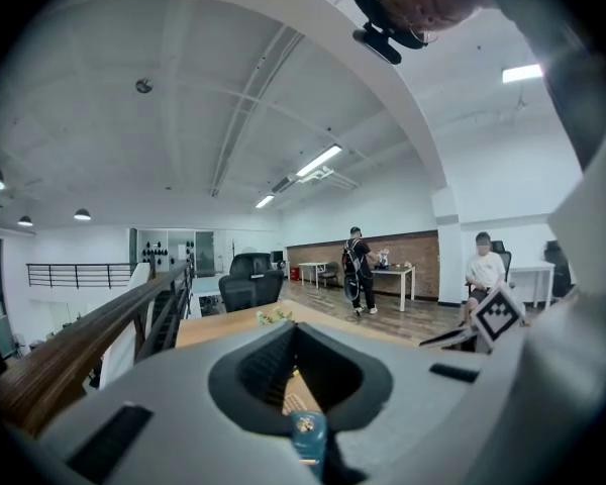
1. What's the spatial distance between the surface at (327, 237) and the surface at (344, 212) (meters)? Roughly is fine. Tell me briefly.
Straight line: 1.0 m.
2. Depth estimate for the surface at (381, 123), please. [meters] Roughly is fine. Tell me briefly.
2.2 m or so.
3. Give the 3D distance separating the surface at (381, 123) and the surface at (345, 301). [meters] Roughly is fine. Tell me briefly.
It comes to 3.6 m.
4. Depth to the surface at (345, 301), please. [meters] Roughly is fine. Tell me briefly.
Its depth is about 3.2 m.
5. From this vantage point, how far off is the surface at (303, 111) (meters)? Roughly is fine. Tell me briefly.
2.1 m, roughly.
